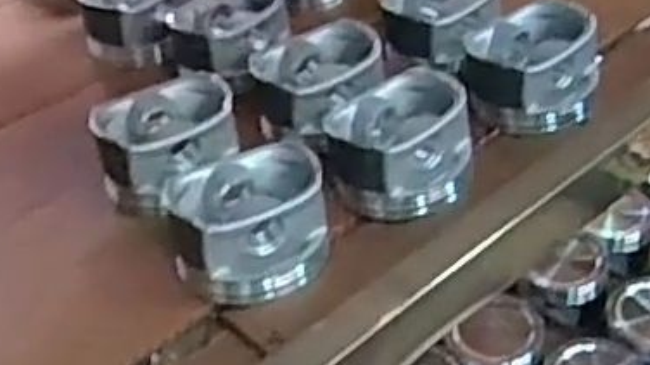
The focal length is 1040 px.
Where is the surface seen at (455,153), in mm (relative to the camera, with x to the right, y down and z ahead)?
(70, -16, 553)

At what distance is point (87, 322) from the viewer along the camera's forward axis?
51.0cm

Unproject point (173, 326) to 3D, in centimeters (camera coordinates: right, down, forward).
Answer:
(-7.1, 6.7, 50.6)

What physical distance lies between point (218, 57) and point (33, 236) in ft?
0.52

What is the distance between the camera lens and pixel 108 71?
704mm

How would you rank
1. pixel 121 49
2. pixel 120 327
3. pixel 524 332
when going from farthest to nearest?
pixel 524 332 → pixel 121 49 → pixel 120 327

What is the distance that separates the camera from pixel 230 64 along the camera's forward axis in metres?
0.65

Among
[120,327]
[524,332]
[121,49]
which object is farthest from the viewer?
[524,332]

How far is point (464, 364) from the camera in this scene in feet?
2.62

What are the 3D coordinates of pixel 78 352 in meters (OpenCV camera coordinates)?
(-0.113, 0.077, 0.497)

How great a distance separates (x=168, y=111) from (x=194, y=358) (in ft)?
0.55

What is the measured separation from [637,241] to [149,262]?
19.80 inches

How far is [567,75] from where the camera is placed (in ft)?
1.90

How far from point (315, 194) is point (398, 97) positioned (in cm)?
9.5

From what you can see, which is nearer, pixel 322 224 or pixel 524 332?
pixel 322 224

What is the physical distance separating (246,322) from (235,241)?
3.9cm

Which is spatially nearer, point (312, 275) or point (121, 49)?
point (312, 275)

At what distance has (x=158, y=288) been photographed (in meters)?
0.53

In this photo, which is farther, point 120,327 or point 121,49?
point 121,49

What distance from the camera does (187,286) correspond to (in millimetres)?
525

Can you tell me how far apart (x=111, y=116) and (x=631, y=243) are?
0.50 meters

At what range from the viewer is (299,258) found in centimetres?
51.2

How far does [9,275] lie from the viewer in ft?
1.77
